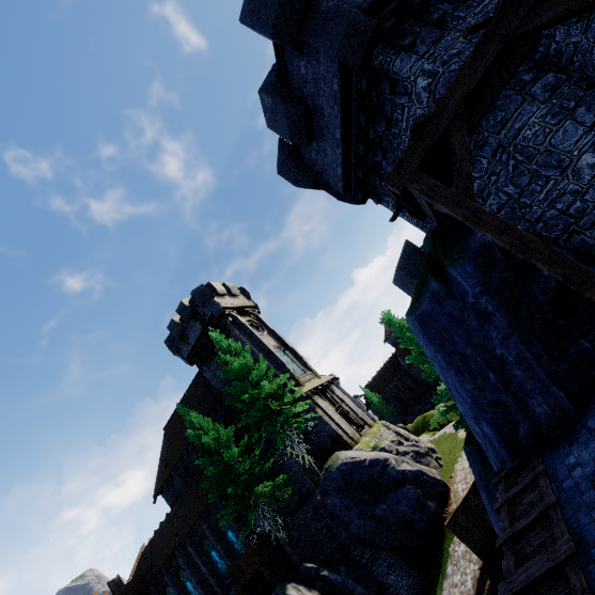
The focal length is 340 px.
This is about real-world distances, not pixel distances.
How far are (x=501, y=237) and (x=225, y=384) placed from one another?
29441 mm

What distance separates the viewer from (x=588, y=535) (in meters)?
3.76

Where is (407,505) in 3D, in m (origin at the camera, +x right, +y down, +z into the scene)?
(6.44, 12.23, 19.47)

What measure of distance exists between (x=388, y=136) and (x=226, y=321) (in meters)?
25.0

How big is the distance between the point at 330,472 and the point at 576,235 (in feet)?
60.3

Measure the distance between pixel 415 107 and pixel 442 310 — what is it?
16.0 feet

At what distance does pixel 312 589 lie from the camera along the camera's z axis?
778 inches

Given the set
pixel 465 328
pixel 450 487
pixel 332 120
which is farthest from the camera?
pixel 450 487

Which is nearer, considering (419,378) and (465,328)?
(465,328)

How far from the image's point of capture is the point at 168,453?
36.5 metres

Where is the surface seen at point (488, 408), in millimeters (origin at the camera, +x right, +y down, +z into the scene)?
(3932, 2304, 6967)

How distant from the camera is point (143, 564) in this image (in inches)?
1333

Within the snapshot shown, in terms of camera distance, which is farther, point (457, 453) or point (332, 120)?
point (457, 453)

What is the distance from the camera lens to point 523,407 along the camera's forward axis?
6.31 meters

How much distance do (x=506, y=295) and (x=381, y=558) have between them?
21.0 m

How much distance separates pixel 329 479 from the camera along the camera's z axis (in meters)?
20.6

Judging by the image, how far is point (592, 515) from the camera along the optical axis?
3951 mm

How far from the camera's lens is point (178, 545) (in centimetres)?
3041

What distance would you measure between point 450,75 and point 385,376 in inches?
2536

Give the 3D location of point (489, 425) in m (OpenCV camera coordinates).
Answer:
(4.02, 2.70, 7.06)

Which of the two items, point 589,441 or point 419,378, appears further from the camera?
point 419,378

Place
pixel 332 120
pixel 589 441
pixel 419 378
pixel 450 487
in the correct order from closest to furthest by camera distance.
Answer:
pixel 589 441 → pixel 332 120 → pixel 450 487 → pixel 419 378

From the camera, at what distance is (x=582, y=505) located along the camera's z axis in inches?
166
